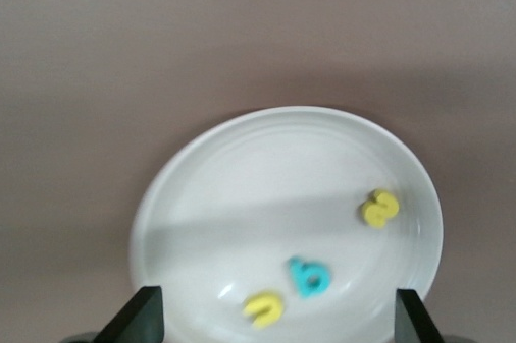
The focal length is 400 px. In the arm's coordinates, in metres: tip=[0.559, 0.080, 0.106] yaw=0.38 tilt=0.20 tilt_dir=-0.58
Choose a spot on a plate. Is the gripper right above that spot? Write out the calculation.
Plate: pixel (268, 190)
Where the gripper would land: (272, 201)
Offset right in the picture ≈ -0.002 m
Offset up in the picture ≈ 0.008 m
Picture right, in the arm's axes = (cos(yaw), sin(yaw)) = (cos(0.38), sin(0.38)) = (0.929, 0.371)
Picture up, in the arm's axes = (-sin(yaw), cos(yaw)) = (-0.371, 0.929)
Move = offset right × picture right + offset up × picture up = -0.002 × (0.929, 0.371) + 0.008 × (-0.371, 0.929) = (-0.005, 0.007) m
Goal = tip + move = (0.559, 0.080) + (-0.005, 0.007) = (0.554, 0.087) m
Distance to move = √((-0.005)² + 0.007²) = 0.009 m
Lined up (within 0.02 m)? 0.009 < 0.02, so yes
